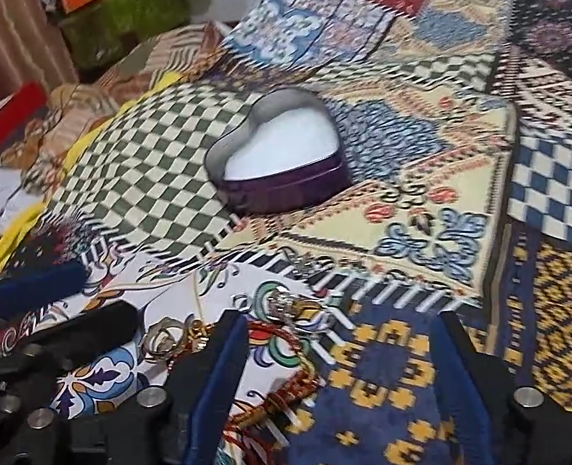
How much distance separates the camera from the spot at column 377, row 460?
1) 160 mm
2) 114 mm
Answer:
2) 114 mm
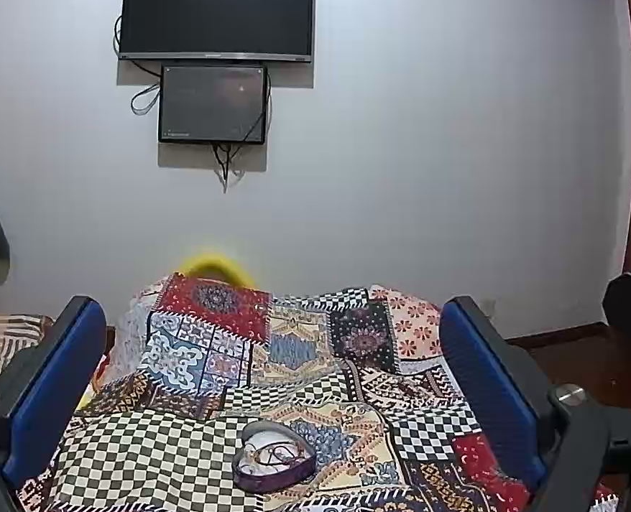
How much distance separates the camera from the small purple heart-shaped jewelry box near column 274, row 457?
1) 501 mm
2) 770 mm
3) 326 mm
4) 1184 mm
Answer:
1) 501 mm
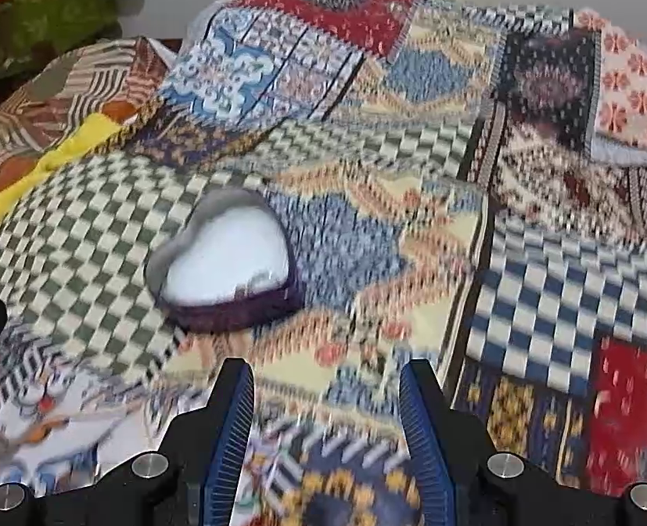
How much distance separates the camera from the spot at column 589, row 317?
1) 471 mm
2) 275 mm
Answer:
2) 275 mm
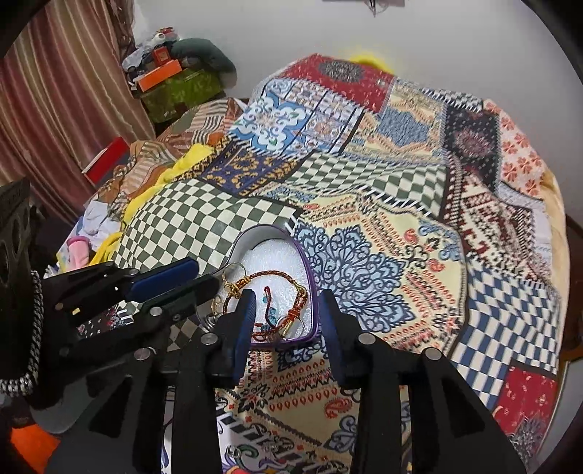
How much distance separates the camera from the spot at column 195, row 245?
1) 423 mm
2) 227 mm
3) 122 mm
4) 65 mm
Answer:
2) 227 mm
